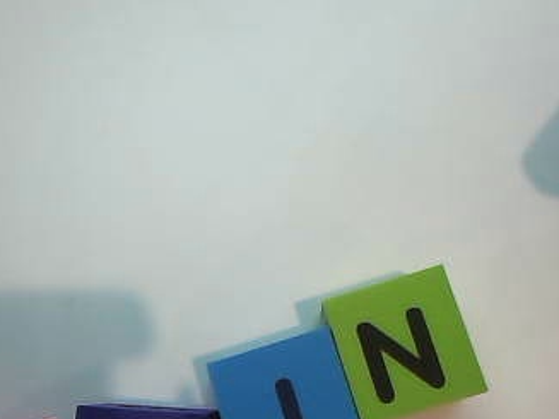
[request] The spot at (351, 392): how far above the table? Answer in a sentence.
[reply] The spot at (351, 392) is 1.9 inches above the table.
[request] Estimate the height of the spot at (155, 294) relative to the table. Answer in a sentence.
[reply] The spot at (155, 294) is 0.0 inches above the table.
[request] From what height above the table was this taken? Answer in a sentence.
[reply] The camera is 13.8 inches above the table.
